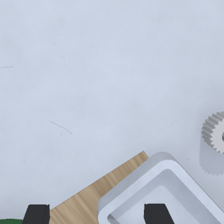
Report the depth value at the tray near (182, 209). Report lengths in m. It's 0.241 m away.
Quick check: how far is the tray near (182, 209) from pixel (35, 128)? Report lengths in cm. That's roughly 15.0 cm.
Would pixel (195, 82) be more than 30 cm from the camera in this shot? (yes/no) no
